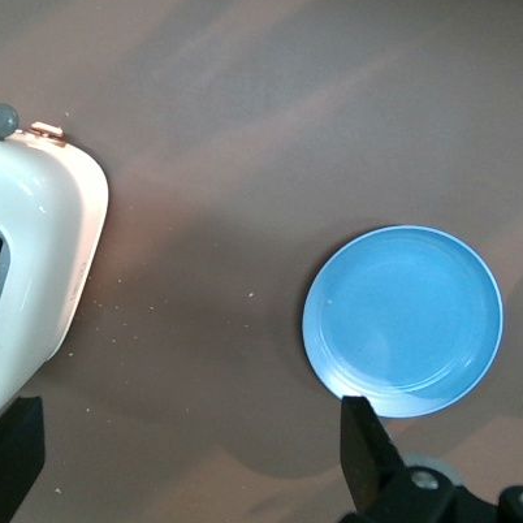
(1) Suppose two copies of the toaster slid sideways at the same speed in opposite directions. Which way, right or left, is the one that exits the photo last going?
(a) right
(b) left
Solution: (a) right
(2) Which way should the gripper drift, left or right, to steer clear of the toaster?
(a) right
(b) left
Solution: (a) right
